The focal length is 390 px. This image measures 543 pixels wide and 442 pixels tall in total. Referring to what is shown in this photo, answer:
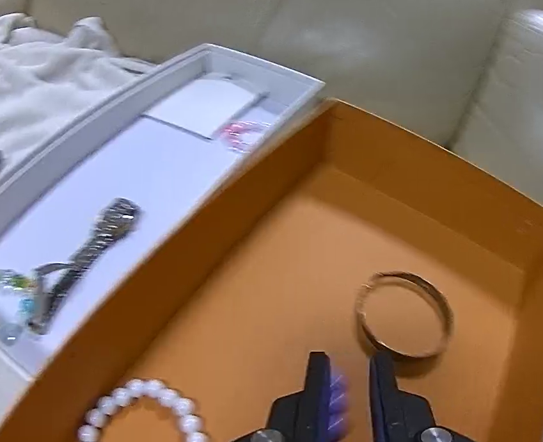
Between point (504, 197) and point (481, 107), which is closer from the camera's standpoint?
point (504, 197)

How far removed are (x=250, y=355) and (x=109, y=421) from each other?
0.086m

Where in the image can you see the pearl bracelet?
[141,435]

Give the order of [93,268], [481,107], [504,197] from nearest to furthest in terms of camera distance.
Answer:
[93,268] → [504,197] → [481,107]

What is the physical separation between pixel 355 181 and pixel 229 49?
205mm

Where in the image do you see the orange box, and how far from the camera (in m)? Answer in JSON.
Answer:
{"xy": [448, 169], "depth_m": 0.269}

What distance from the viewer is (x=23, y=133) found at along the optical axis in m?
0.320

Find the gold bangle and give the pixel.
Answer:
(403,314)

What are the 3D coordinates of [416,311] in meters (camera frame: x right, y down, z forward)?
(0.091, 0.057, 0.232)

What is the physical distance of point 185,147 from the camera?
0.323 metres

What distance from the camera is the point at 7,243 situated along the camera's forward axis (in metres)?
0.231

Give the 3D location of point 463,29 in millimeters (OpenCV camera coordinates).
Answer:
(205, -226, 373)

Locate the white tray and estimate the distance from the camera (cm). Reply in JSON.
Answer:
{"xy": [141, 105], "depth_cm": 34.0}

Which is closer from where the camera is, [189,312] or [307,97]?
[189,312]

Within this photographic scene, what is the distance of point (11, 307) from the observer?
0.198m

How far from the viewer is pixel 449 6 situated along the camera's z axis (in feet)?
1.229

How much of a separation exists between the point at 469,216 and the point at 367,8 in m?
0.262

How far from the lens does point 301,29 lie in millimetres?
391

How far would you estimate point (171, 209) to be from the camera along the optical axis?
0.273 m

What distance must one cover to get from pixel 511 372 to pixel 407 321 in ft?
0.253

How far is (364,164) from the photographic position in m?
0.308
